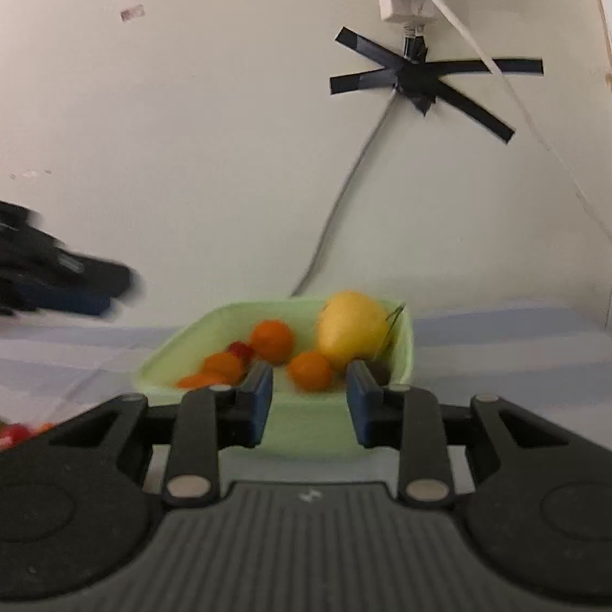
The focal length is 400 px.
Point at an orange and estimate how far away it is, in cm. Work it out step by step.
Pixel: (312, 373)
Endpoints: (294, 382), (328, 363)
Span in pixels = √((328 - 294)² + (382 - 363)²) = 39 px
Actual span ≈ 2.9 cm
Distance = focal length × actual span / span in pixels = 400 × 2.9 / 39 = 29.7 cm
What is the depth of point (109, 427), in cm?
7.7
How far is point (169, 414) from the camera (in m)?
0.086
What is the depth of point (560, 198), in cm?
37.9
